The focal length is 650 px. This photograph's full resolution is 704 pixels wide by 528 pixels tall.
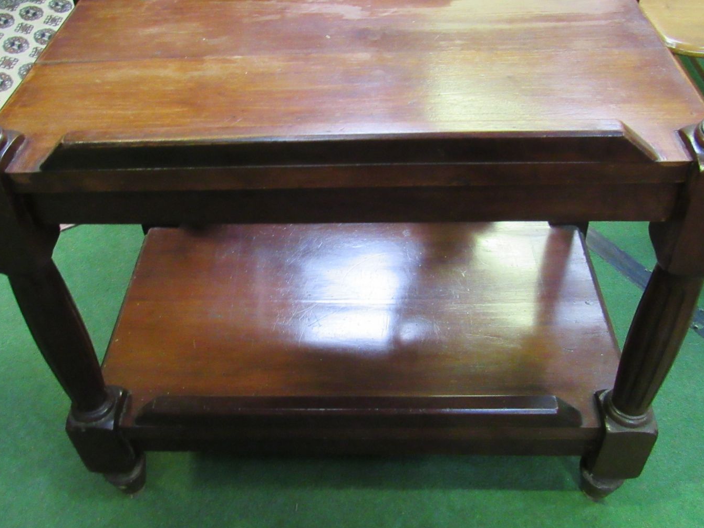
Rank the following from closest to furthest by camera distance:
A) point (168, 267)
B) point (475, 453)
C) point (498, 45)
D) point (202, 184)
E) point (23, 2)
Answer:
1. point (202, 184)
2. point (498, 45)
3. point (475, 453)
4. point (168, 267)
5. point (23, 2)

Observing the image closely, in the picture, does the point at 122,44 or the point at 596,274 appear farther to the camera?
the point at 596,274

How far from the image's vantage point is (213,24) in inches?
31.8

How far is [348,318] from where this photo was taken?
1.02 m

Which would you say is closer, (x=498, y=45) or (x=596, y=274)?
(x=498, y=45)

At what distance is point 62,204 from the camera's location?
2.06 feet

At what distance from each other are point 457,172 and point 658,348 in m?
0.34

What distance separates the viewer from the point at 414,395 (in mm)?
895

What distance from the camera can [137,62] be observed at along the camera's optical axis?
0.75 m

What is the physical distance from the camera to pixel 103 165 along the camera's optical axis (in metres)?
0.59

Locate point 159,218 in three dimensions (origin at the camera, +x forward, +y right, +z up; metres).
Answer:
(0.64, -0.19, 0.05)

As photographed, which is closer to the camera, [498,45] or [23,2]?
[498,45]

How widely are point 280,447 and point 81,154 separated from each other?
488mm

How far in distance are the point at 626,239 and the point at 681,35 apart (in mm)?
418

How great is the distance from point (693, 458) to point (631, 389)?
1.03ft

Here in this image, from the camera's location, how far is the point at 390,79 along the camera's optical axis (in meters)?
0.69

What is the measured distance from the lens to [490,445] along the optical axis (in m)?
0.87

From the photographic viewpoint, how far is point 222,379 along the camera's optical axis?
0.93m

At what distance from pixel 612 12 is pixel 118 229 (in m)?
1.07

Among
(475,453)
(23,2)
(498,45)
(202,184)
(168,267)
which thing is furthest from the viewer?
(23,2)

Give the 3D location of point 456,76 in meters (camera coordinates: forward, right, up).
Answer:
(0.69, 0.11, 0.20)

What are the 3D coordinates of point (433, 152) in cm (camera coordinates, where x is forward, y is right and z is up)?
(57, 7, 10)

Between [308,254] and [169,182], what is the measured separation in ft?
1.71
